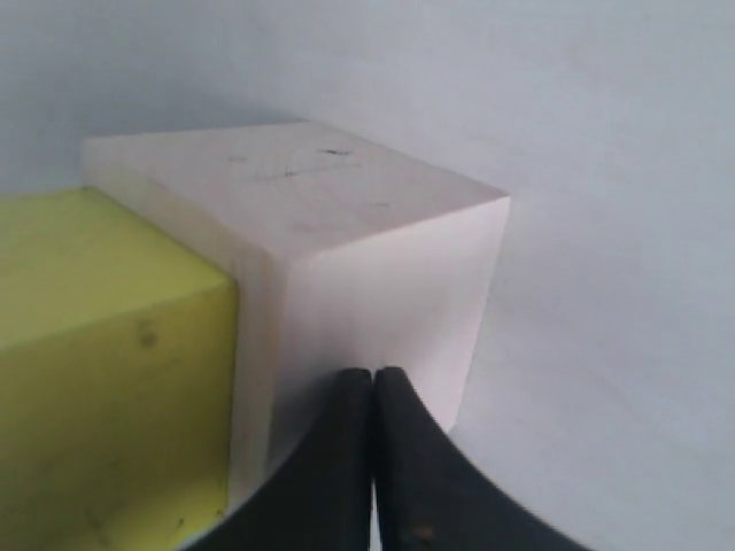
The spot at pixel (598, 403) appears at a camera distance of 0.15m.
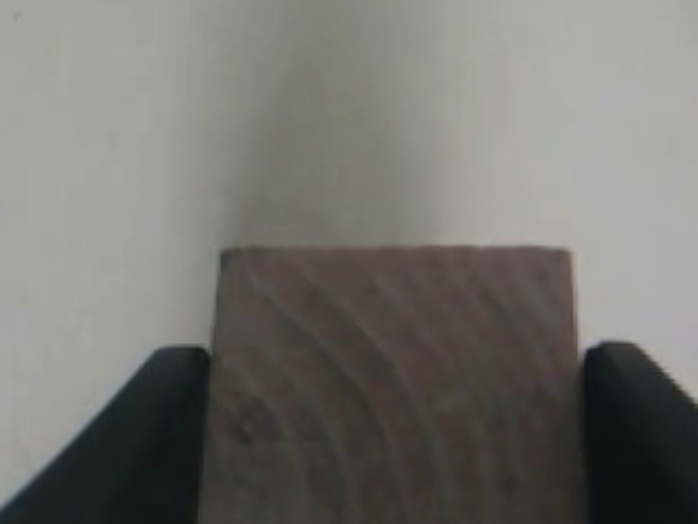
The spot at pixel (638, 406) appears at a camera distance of 0.10m.
